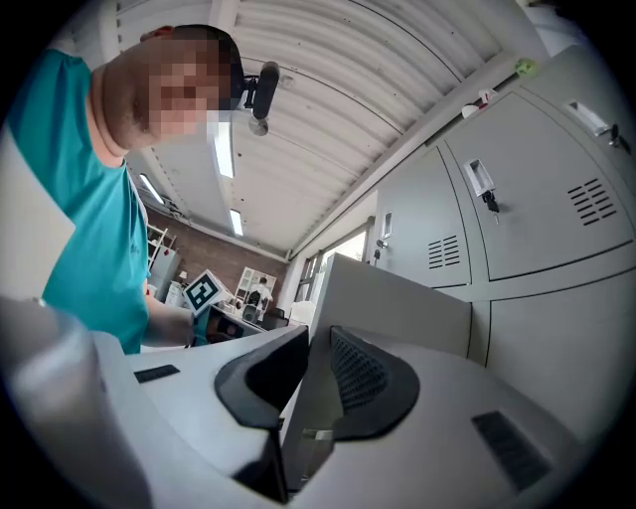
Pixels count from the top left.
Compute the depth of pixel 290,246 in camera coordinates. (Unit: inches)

178.6 in.

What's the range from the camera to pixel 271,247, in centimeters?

470.4 cm.

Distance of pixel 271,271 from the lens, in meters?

4.648 m.

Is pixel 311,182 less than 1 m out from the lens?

No.

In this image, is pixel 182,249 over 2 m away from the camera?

Yes.

